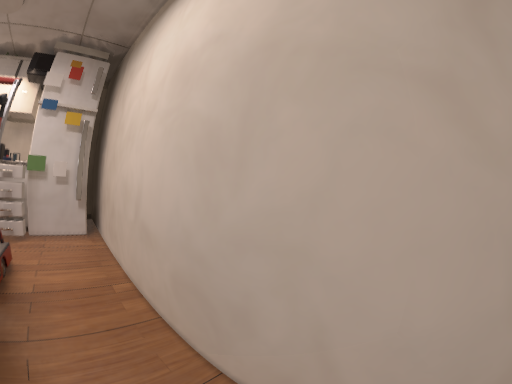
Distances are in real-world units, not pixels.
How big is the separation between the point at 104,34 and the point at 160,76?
209.9cm

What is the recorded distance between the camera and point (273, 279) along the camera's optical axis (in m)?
0.501

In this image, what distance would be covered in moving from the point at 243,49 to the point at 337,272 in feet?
2.381

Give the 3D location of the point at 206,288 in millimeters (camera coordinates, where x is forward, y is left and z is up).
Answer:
(677, 177, -344)

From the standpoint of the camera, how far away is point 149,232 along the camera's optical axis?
3.304 feet

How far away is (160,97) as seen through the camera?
3.327 feet

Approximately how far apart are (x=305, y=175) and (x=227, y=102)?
0.373 m

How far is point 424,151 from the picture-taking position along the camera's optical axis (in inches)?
11.57

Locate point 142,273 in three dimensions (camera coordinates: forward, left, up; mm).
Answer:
(1111, 713, -512)

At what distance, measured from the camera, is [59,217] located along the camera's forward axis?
1.782 meters

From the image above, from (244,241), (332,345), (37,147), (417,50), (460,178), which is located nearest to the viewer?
(460,178)

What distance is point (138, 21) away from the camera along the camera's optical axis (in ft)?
5.392

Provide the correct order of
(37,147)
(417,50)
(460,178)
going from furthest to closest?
(37,147), (417,50), (460,178)

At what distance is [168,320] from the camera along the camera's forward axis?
0.901 meters

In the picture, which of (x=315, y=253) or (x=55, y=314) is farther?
(x=55, y=314)

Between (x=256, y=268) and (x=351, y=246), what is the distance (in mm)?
264

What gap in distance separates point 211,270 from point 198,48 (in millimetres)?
960

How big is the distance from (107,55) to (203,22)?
2519 mm

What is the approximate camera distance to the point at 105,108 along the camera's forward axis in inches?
107.01

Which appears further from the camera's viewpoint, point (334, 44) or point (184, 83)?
point (184, 83)

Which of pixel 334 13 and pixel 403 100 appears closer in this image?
pixel 403 100

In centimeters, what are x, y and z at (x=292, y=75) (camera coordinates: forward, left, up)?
(48.2, -9.5, 30.4)

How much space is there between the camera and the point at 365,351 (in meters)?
0.328
